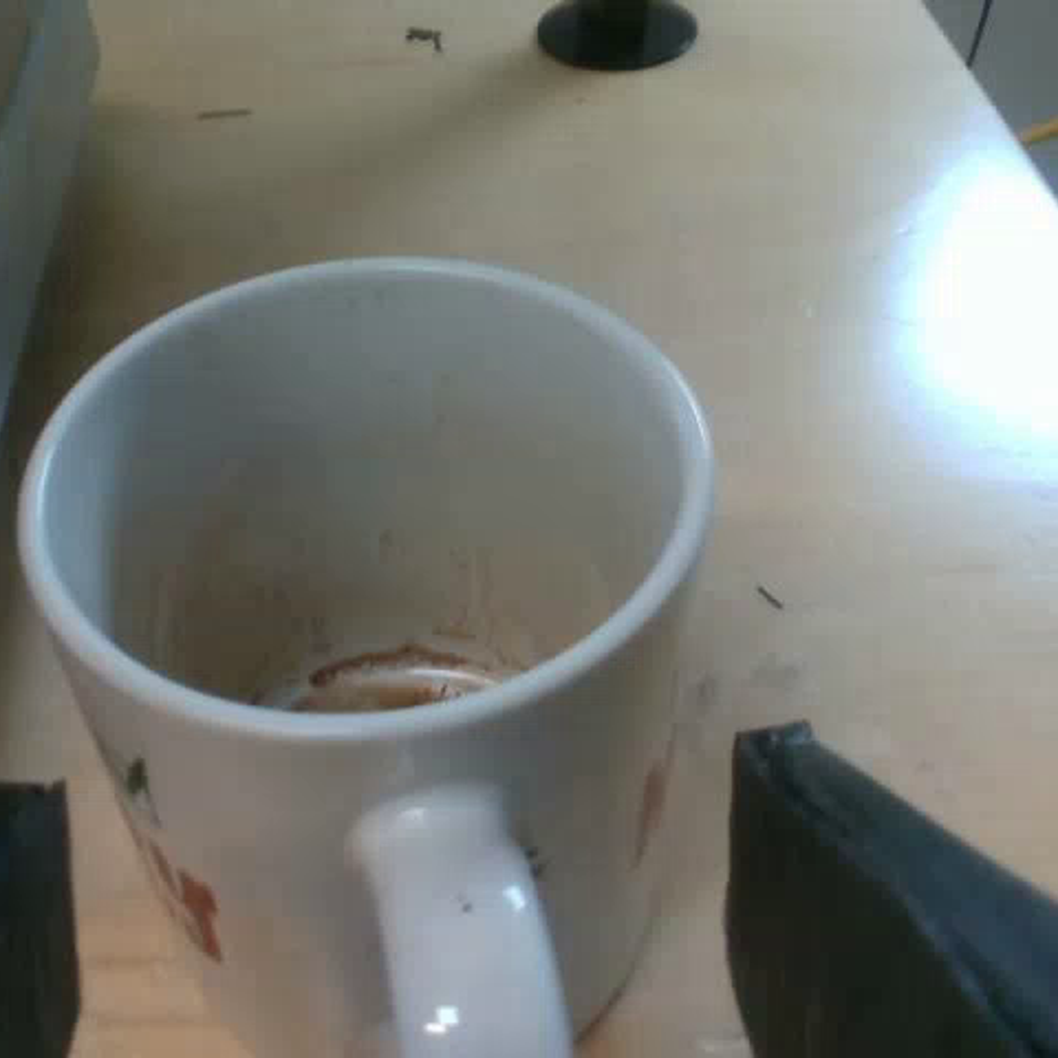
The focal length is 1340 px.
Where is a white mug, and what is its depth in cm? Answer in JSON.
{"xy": [433, 463], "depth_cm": 20.8}
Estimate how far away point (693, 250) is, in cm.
35.2
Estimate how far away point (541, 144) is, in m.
0.393
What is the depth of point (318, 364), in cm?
19.6
